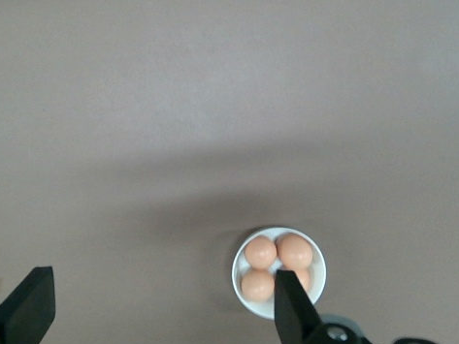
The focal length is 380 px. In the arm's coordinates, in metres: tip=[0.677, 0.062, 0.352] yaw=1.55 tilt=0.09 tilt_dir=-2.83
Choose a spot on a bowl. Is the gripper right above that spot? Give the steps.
Bowl: at (316, 259)
Where the gripper would land: (190, 177)
Offset right in the picture ≈ 0.165 m
Offset up in the picture ≈ -0.108 m
Picture right, in the arm's axes = (cos(yaw), sin(yaw)) = (cos(1.55), sin(1.55)) = (0.021, 1.000)
Picture up, in the arm's axes = (-sin(yaw), cos(yaw)) = (-1.000, 0.021)
Move = offset right * picture right + offset up * picture up = 0.165 * (0.021, 1.000) + (-0.108) * (-1.000, 0.021) = (0.111, 0.163) m
Goal = tip + move = (0.677, 0.062) + (0.111, 0.163) = (0.788, 0.225) m
Length of the move = sqrt(0.111^2 + 0.163^2) = 0.197 m
Lined up (within 0.02 m)? 0.197 >= 0.02, so no
